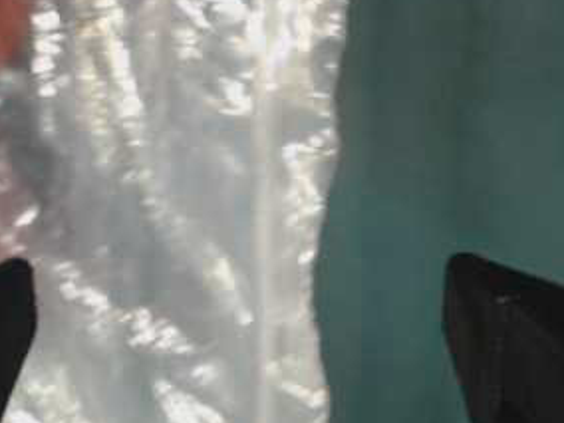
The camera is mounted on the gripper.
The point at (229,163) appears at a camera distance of 21 centimeters.
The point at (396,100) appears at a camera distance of 19 centimeters.
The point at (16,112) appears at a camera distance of 25 centimeters.
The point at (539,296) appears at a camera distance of 13 centimeters.
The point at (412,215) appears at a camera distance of 19 centimeters.
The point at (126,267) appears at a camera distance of 24 centimeters.
